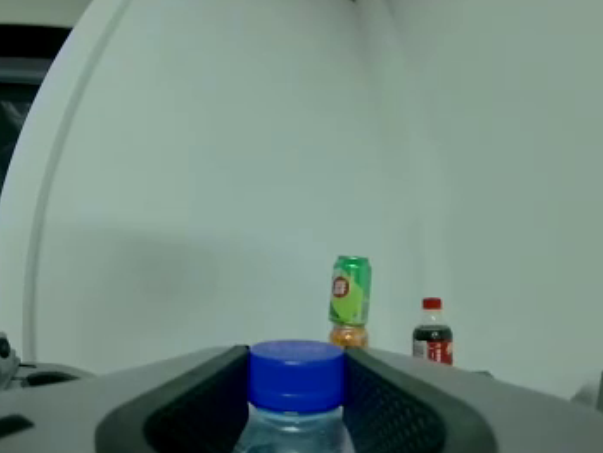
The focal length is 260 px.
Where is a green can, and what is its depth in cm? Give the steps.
Pixel: (351, 287)
Opposite edges: (348, 323), (353, 256)
Apparent span = sqrt((353 - 348)^2 + (323 - 256)^2) = 67 px
Real span ≈ 10.6 cm
Depth = focal length * real span / apparent span = 260 * 10.6 / 67 = 41.1 cm
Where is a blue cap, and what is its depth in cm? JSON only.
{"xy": [292, 377], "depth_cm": 9.4}
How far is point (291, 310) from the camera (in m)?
0.623
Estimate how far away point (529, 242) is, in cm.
48.9
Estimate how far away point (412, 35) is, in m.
0.837
